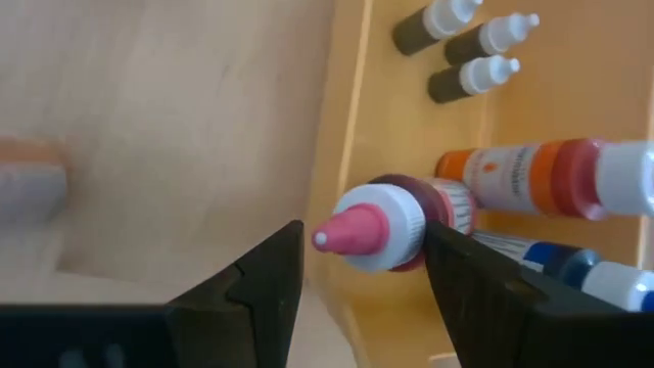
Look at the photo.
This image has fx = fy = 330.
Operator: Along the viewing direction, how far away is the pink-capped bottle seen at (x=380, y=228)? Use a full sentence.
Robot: The camera depth at the pink-capped bottle seen at (x=380, y=228) is 9.3 cm.
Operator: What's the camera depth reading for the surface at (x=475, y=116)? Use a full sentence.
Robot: In camera coordinates, the surface at (x=475, y=116) has a depth of 21.1 cm.
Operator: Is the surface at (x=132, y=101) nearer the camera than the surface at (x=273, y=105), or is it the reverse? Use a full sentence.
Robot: Of the surface at (x=132, y=101) and the surface at (x=273, y=105), nearest the camera position is the surface at (x=132, y=101).
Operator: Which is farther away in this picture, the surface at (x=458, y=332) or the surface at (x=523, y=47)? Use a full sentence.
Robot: In this photo, of the surface at (x=458, y=332) and the surface at (x=523, y=47), the more distant one is the surface at (x=523, y=47).
